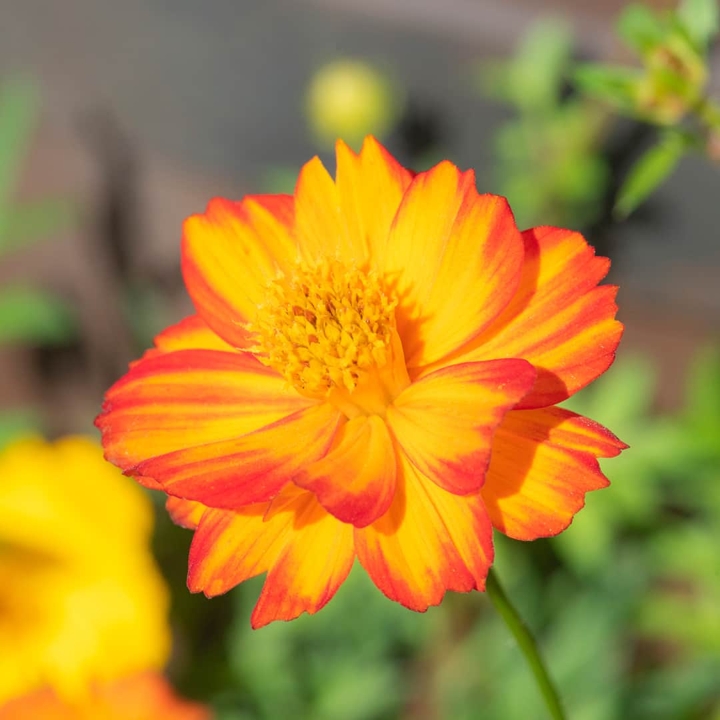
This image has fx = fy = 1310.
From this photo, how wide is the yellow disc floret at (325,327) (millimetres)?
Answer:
~15 millimetres
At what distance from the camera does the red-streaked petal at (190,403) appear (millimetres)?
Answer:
~135 millimetres
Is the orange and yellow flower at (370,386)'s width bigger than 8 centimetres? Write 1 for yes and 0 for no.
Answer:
0
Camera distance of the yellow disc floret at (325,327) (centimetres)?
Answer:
~13.6 centimetres
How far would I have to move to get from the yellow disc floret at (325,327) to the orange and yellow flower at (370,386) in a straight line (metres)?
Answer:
~0.008 metres
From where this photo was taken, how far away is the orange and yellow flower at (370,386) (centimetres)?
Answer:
~13.5 centimetres
